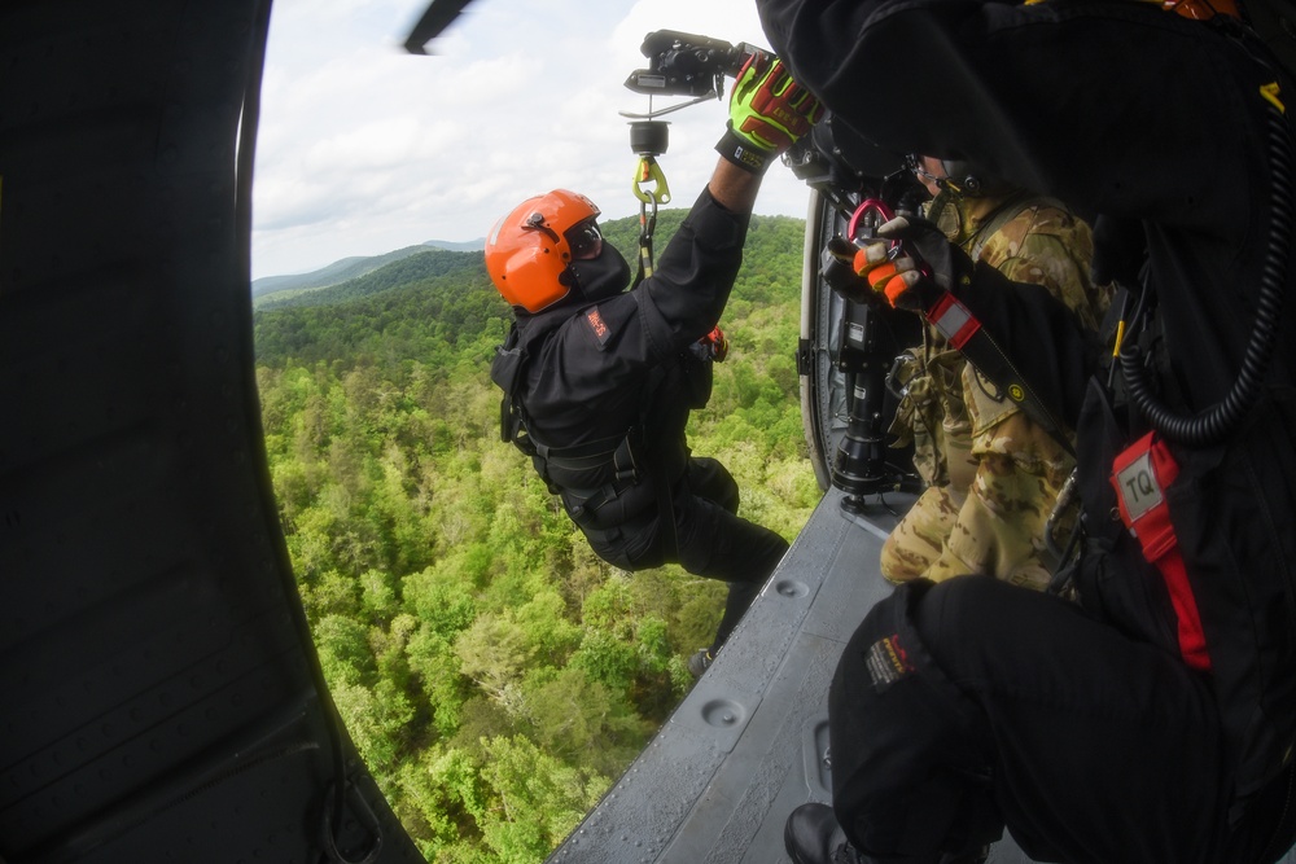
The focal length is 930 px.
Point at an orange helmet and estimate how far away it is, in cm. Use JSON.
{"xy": [537, 249], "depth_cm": 207.2}
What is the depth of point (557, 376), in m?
2.004
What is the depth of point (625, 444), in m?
2.161
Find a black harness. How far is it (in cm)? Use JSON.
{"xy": [587, 460], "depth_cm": 222.1}
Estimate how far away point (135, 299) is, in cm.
73.9
